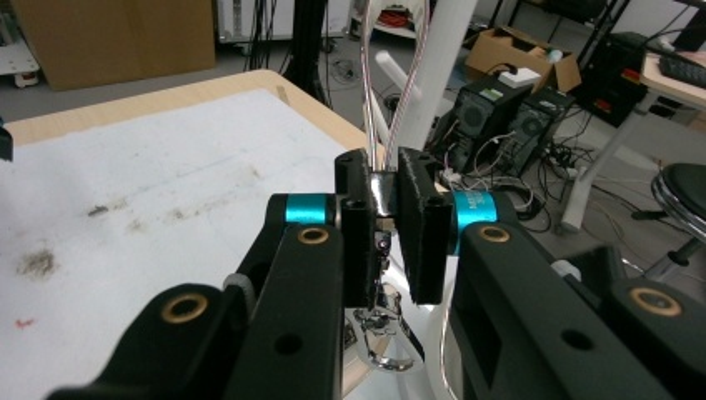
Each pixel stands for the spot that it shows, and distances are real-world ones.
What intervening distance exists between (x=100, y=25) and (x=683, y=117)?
3.053 metres

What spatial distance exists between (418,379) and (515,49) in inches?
96.14

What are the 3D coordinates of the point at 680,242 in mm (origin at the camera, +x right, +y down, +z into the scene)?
(1417, 186, 1554)

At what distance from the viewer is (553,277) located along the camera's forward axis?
0.204 ft

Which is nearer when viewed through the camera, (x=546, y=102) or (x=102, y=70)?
(x=546, y=102)

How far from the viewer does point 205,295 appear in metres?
0.060

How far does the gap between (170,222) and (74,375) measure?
0.478ft

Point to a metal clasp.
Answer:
[383, 339]

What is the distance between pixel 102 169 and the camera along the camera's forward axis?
1.275 feet

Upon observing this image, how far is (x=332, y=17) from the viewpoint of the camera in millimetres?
2350

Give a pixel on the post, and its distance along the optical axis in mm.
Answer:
(437, 75), 209 mm

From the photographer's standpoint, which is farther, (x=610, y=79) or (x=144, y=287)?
(x=610, y=79)

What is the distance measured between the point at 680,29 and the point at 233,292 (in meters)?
1.822

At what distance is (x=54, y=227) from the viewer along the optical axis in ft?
1.064

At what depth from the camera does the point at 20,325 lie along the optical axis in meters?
0.259

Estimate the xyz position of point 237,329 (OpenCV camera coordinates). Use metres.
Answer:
(-0.020, 0.022, 0.062)

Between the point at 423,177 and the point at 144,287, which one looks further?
the point at 144,287

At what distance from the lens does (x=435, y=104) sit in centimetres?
22.1

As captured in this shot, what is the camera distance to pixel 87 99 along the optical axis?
162.2 centimetres
